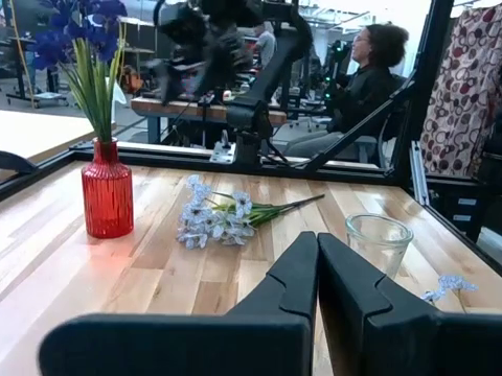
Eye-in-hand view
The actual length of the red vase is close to 0.12 metres.
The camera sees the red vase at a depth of 0.43 metres.
